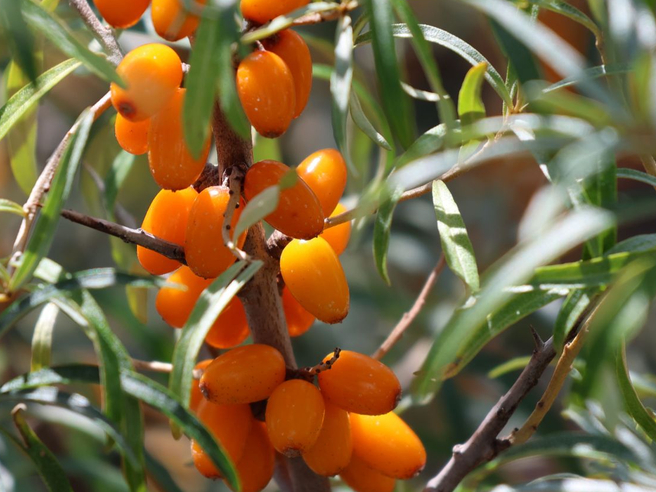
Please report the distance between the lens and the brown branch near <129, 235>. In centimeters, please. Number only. 14.3
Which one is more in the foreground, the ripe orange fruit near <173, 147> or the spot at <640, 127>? spot at <640, 127>
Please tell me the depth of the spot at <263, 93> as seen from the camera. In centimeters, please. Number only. 13.2
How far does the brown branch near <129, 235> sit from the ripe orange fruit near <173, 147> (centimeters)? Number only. 1.4
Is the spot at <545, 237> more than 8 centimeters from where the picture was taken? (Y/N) Y
